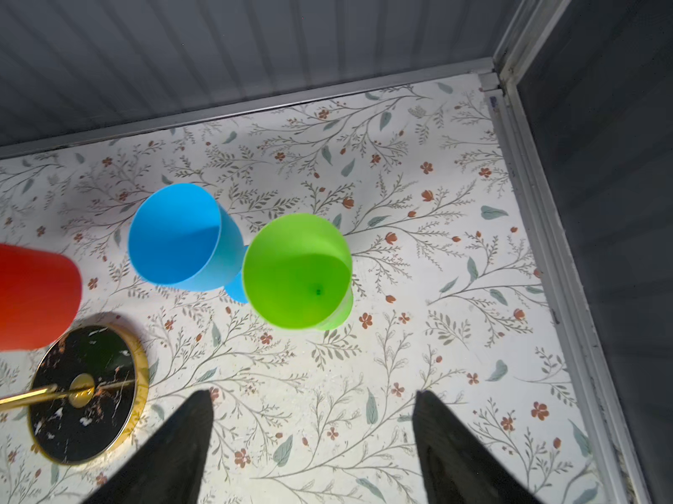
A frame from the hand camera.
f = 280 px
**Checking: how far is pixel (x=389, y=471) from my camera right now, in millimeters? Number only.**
314

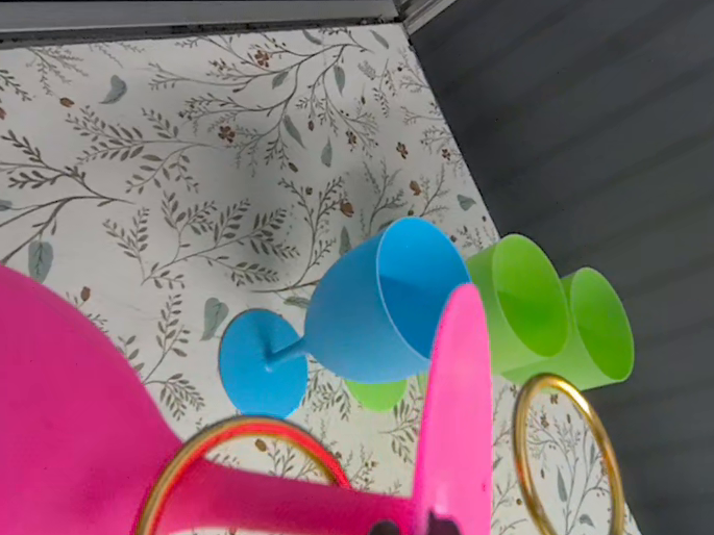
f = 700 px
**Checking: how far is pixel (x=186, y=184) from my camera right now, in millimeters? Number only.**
523

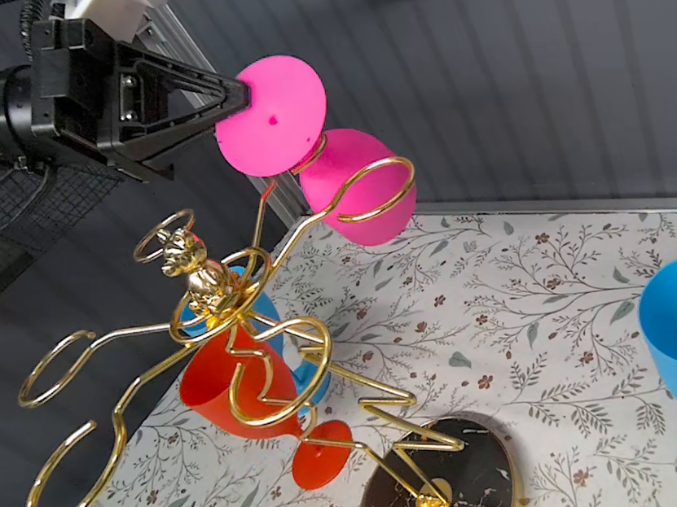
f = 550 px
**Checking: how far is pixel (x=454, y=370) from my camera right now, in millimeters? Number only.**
584

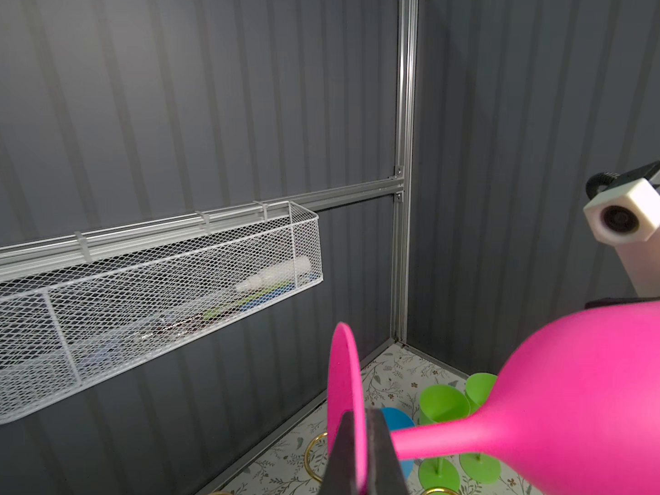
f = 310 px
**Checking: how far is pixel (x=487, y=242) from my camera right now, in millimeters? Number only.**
696

